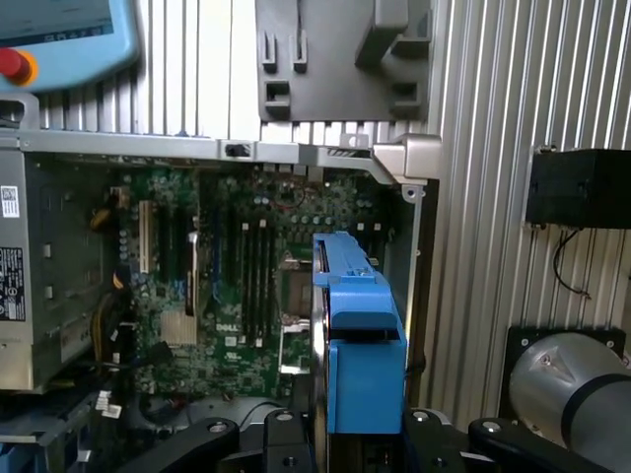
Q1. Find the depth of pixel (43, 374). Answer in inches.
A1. The picture puts pixel (43, 374) at a depth of 13.9 inches.

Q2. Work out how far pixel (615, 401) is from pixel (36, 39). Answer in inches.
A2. The segment joining pixel (615, 401) and pixel (36, 39) has a length of 29.0 inches.

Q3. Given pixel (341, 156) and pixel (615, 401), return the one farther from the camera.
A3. Checking pixel (341, 156) against pixel (615, 401), the farther from the camera turns out to be pixel (615, 401).

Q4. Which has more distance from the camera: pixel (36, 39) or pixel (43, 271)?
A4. Of pixel (43, 271) and pixel (36, 39), the camera is farther from pixel (36, 39).

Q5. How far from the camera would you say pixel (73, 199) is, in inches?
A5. From the look of it, pixel (73, 199) is 15.0 inches from the camera.

